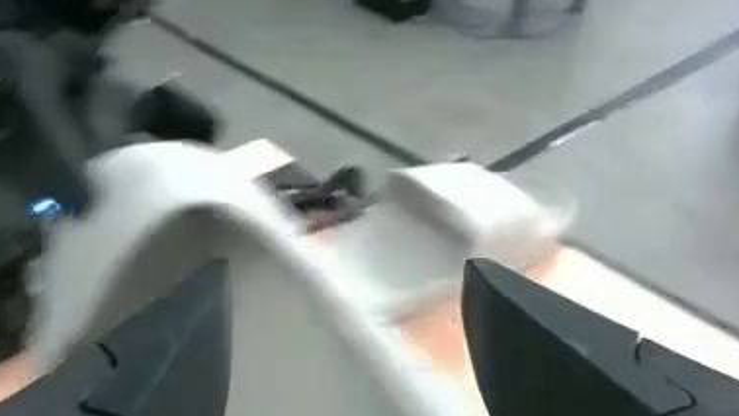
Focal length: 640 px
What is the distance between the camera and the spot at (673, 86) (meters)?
~2.974 m.
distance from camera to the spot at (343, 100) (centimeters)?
~289.1 cm.
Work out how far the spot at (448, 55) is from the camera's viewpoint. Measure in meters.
~3.270 m.
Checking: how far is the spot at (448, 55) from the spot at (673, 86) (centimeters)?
~103.1 cm.
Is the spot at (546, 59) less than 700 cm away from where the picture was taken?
Yes.
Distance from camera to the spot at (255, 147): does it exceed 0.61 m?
Yes.
